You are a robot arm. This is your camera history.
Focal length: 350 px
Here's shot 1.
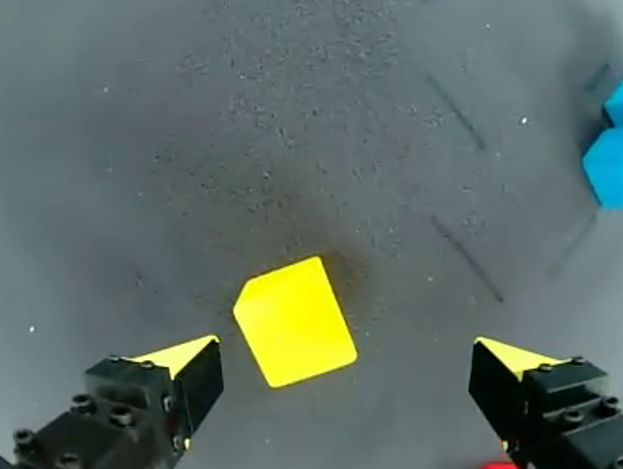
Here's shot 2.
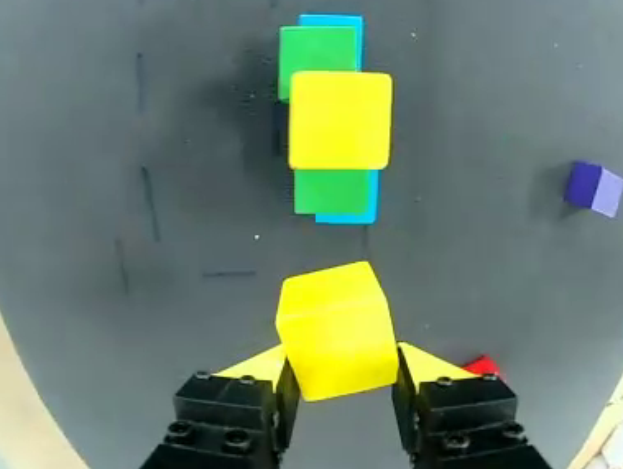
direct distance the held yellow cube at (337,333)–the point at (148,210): 16.0 cm.
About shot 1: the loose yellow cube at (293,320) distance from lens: 10.0 cm.
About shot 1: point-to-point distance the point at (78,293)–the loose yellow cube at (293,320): 10.2 cm.
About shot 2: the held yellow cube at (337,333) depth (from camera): 9.1 cm.
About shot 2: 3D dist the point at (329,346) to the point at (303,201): 6.4 cm.
